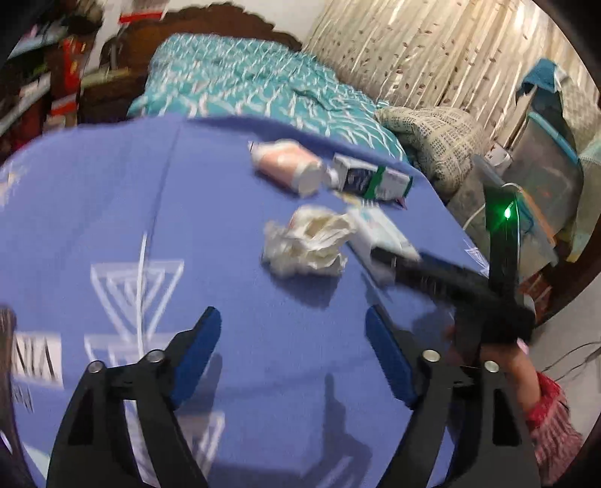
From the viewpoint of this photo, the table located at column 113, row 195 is 20cm away.
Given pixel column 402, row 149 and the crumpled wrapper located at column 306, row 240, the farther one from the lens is pixel column 402, row 149.
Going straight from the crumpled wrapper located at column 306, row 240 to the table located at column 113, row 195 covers 22cm.
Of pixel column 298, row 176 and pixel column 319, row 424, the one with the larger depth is pixel column 298, row 176.
